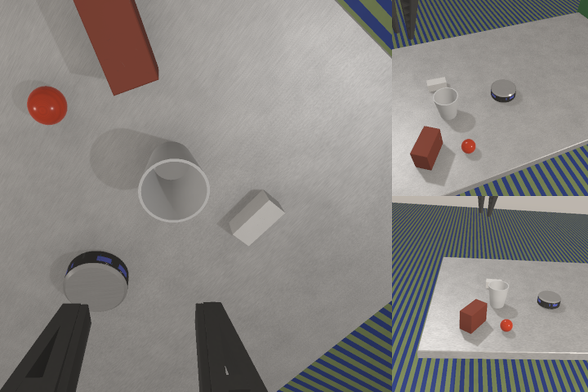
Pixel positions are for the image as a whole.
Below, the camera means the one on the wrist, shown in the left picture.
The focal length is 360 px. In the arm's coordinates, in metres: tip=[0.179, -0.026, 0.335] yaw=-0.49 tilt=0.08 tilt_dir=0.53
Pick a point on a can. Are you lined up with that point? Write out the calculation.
Can: pixel (96, 281)
Spot straight below the gripper: (152, 78)
Offset right in the picture ≈ -0.080 m
Offset up in the picture ≈ -0.250 m
Picture right, in the arm's axes = (cos(yaw), sin(yaw)) = (cos(-0.49), sin(-0.49)) = (0.882, -0.471)
Picture up, in the arm's axes = (-sin(yaw), cos(yaw)) = (0.471, 0.882)
Move = offset right × picture right + offset up × picture up = -0.080 × (0.882, -0.471) + (-0.250) × (0.471, 0.882) = (-0.188, -0.183) m
Target = tip + move = (0.179, -0.026) + (-0.188, -0.183) = (-0.009, -0.209) m
Distance to move = √((-0.188)² + (-0.183)²) = 0.262 m
Lined up (within 0.02 m)? 0.262 ≥ 0.02, so no
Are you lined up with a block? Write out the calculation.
Block: pixel (119, 42)
Spot straight below the gripper: (152, 78)
Offset right in the picture ≈ -0.027 m
Offset up in the picture ≈ 0.042 m
Picture right, in the arm's axes = (cos(yaw), sin(yaw)) = (cos(-0.49), sin(-0.49)) = (0.882, -0.471)
Picture up, in the arm's axes = (-sin(yaw), cos(yaw)) = (0.471, 0.882)
Move = offset right × picture right + offset up × picture up = -0.027 × (0.882, -0.471) + 0.042 × (0.471, 0.882) = (-0.004, 0.050) m
Target = tip + move = (0.179, -0.026) + (-0.004, 0.050) = (0.175, 0.024) m
Distance to move = √((-0.004)² + 0.050²) = 0.050 m
Lined up (within 0.02 m)? 0.050 ≥ 0.02, so no
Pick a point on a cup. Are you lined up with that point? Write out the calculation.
Cup: pixel (173, 184)
Spot straight below the gripper: (152, 78)
Offset right in the picture ≈ 0.022 m
Offset up in the picture ≈ -0.121 m
Picture right, in the arm's axes = (cos(yaw), sin(yaw)) = (cos(-0.49), sin(-0.49)) = (0.882, -0.471)
Picture up, in the arm's axes = (-sin(yaw), cos(yaw)) = (0.471, 0.882)
Move = offset right × picture right + offset up × picture up = 0.022 × (0.882, -0.471) + (-0.121) × (0.471, 0.882) = (-0.038, -0.117) m
Target = tip + move = (0.179, -0.026) + (-0.038, -0.117) = (0.141, -0.143) m
Distance to move = √((-0.038)² + (-0.117)²) = 0.123 m
Lined up (within 0.02 m)? 0.123 ≥ 0.02, so no
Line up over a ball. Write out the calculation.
Ball: pixel (47, 105)
Spot straight below the gripper: (152, 78)
Offset right in the picture ≈ -0.106 m
Offset up in the picture ≈ -0.019 m
Picture right, in the arm's axes = (cos(yaw), sin(yaw)) = (cos(-0.49), sin(-0.49)) = (0.882, -0.471)
Picture up, in the arm's axes = (-sin(yaw), cos(yaw)) = (0.471, 0.882)
Move = offset right × picture right + offset up × picture up = -0.106 × (0.882, -0.471) + (-0.019) × (0.471, 0.882) = (-0.102, 0.033) m
Target = tip + move = (0.179, -0.026) + (-0.102, 0.033) = (0.077, 0.007) m
Distance to move = √((-0.102)² + 0.033²) = 0.107 m
Lined up before the move (within 0.02 m)? 0.107 ≥ 0.02, so no
